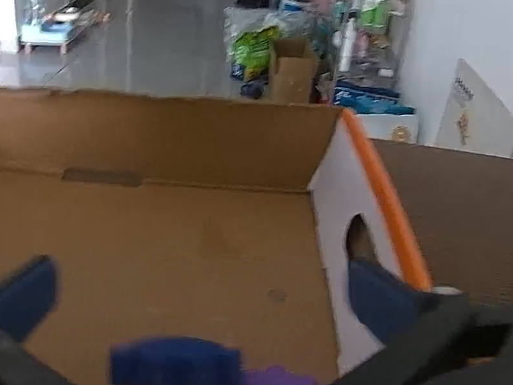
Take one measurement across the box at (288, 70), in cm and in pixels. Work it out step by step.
Physical size ≈ 21.6 cm
Edges: (269, 70), (317, 71)
Apparent size = √((317 - 269)² + (71 - 70)²) = 48 px
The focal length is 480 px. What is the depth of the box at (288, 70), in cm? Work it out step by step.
Depth = focal length · physical size / apparent size = 480 · 21.6 / 48 = 216.0 cm
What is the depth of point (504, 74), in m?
0.95
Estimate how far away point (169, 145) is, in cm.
32.6
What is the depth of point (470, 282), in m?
0.27
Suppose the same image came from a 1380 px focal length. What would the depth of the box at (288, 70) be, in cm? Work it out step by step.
Depth = focal length · physical size / apparent size = 1380 · 21.6 / 48 = 621.0 cm
